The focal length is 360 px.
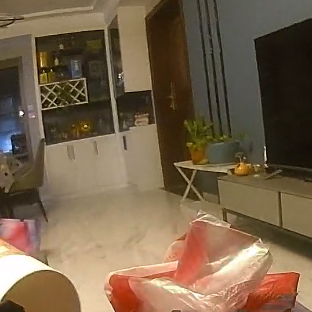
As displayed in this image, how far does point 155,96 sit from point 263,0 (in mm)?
2494

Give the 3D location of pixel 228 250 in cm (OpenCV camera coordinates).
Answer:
(3.0, 3.8, 14.2)

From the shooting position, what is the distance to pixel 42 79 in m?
4.888

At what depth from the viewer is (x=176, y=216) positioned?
3055mm

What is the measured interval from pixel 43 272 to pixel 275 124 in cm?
209.1

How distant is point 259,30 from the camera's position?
2332 millimetres

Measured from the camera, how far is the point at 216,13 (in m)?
2.858

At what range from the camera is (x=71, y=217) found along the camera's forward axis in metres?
3.696

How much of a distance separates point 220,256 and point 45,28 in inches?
206.59

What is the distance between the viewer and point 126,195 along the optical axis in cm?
448.5

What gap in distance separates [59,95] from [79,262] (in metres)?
3.211

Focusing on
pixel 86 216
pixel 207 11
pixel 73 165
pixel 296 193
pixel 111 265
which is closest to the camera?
pixel 296 193

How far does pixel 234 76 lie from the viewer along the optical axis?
108.79 inches

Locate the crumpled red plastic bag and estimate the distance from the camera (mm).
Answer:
(204,275), 138 mm

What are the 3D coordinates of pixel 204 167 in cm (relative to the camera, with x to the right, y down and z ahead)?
(35.7, 8.2, 264.8)

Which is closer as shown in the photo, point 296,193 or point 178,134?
point 296,193

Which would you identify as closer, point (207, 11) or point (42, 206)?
point (207, 11)

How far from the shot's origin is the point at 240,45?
2597 mm
